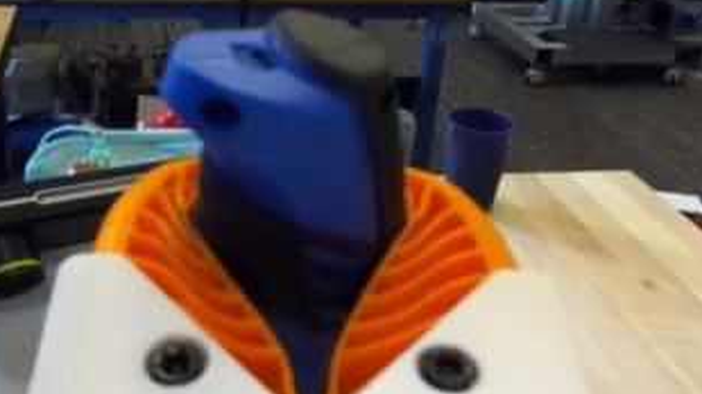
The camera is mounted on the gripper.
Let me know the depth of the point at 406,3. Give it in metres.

2.27

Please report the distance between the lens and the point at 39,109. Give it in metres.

2.63

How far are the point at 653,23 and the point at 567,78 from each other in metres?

0.81

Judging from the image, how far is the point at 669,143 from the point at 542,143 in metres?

0.53

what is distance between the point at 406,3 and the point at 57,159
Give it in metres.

1.61

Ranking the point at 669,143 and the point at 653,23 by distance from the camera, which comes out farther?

point at 653,23

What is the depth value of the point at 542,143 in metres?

3.31

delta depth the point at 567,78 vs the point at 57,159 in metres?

3.20

